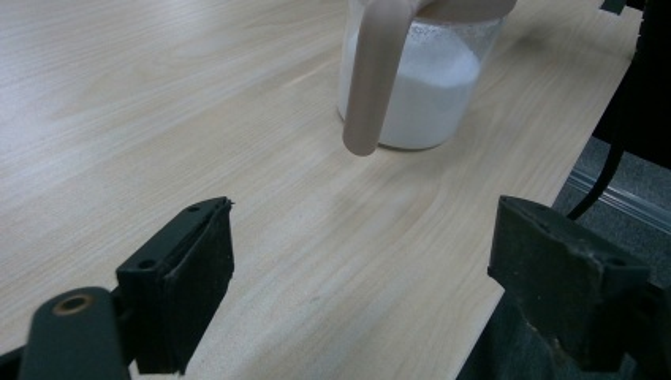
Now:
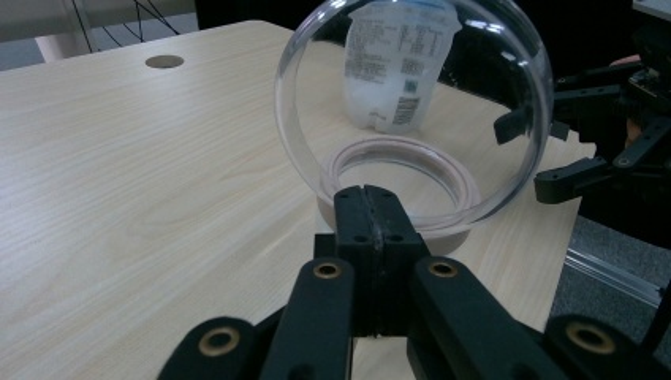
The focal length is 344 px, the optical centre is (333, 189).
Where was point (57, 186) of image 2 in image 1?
[82, 25]
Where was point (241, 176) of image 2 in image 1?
[265, 27]
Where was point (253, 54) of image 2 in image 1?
out of view
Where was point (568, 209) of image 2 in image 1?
[614, 73]
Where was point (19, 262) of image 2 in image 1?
[53, 77]
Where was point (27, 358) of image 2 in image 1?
[69, 142]
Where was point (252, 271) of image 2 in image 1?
[278, 97]
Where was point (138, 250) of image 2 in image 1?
[165, 76]
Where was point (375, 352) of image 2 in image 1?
[402, 162]
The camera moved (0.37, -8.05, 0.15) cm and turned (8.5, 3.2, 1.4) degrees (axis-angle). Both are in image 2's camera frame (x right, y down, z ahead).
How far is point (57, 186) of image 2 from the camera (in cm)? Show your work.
Match in image 1: (82, 25)
Lens distortion: small
Without the rotation = (82, 25) rotated by (-8.5, -3.2, -1.4) degrees = (64, 85)
Disparity in y = 85 - 186 = -101 px
Pixels from centre = 85 - 189 = -104 px
Depth = (focal length * move down - pixels from centre * move ahead) / disparity = (344 * (-8.05) - (-104) * 0.15) / (-101) = (-2769.2 - (-15.6)) / (-101) = -2753.6 / (-101) = 27.3 cm
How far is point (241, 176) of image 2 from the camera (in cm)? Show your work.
Match in image 1: (265, 27)
Lens distortion: small
Without the rotation = (265, 27) rotated by (-8.5, -3.2, -1.4) degrees = (246, 86)
Disparity in y = 86 - 176 = -90 px
Pixels from centre = 86 - 189 = -103 px
Depth = (focal length * move down - pixels from centre * move ahead) / disparity = (344 * (-8.05) - (-103) * 0.15) / (-90) = (-2769.2 - (-15.45)) / (-90) = -2753.75 / (-90) = 30.6 cm
